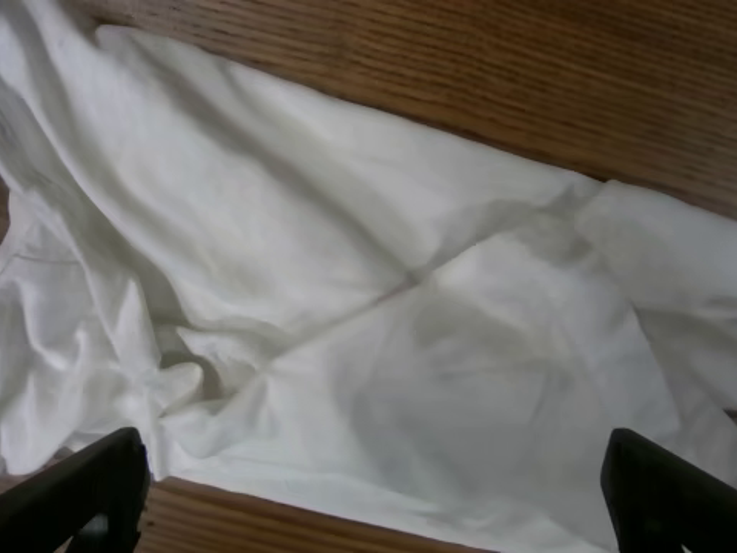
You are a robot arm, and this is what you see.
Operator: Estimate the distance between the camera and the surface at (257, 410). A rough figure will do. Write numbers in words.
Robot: twenty centimetres
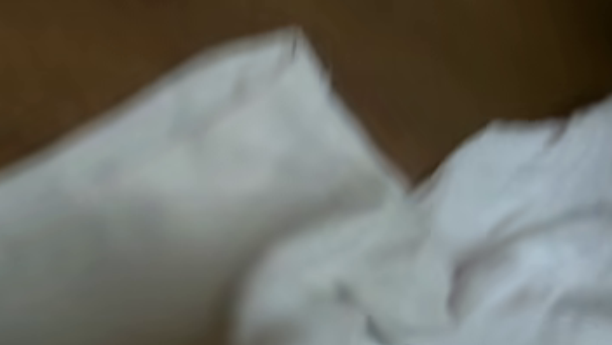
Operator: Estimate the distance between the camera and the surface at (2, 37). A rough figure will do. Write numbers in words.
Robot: fourteen centimetres
